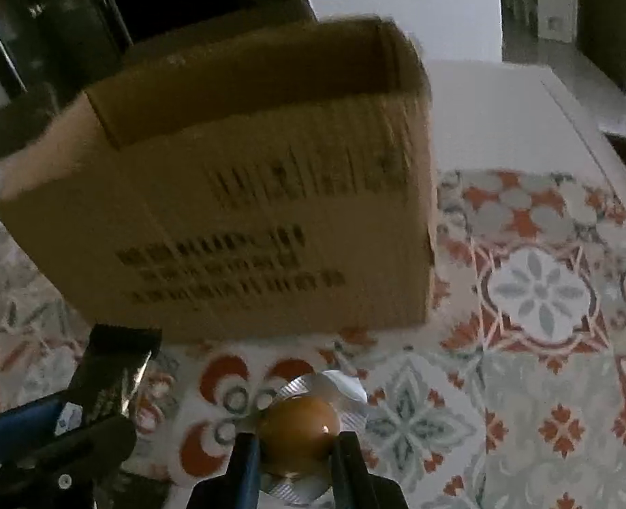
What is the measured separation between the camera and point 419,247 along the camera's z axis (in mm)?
196

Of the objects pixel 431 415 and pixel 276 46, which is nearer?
pixel 431 415

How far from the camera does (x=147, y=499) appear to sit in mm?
193

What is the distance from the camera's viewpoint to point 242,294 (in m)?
0.23

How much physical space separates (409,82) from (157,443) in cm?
24.7

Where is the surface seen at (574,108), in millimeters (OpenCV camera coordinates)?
(313, -192, 417)

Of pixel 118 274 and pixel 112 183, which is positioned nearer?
pixel 112 183

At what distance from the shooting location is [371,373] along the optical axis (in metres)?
0.23

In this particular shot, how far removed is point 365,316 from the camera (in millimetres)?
241

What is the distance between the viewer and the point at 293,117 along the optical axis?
0.15 m

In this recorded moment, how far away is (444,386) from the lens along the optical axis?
21.9cm

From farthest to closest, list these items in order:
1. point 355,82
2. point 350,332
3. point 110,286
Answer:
point 355,82
point 350,332
point 110,286

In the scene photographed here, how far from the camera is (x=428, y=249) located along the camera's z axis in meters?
0.20

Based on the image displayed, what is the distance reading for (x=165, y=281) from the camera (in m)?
0.22

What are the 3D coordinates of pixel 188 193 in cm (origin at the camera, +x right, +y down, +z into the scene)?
(-5.4, -2.8, 17.8)

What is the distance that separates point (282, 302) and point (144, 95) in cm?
19.2

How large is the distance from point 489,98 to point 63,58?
1775 millimetres

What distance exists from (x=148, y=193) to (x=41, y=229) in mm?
74

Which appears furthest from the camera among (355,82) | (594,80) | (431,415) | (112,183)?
(594,80)

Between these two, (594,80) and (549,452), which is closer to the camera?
(549,452)

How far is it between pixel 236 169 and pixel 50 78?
1.96 m

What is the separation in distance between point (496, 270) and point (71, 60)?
1.89 m

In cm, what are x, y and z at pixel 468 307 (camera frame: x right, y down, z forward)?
(9.9, 3.1, 25.3)
